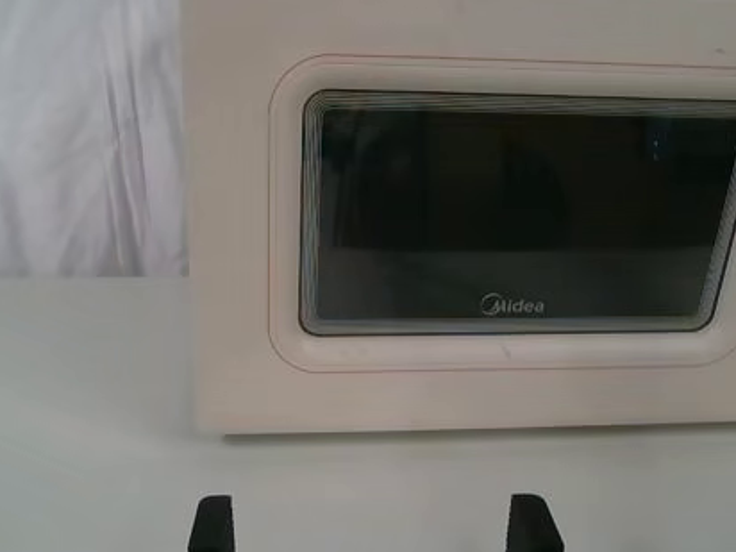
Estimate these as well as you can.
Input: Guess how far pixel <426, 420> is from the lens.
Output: 39.5 centimeters.
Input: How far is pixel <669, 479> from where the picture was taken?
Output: 38.8 centimeters.
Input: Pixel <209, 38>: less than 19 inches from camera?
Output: Yes.
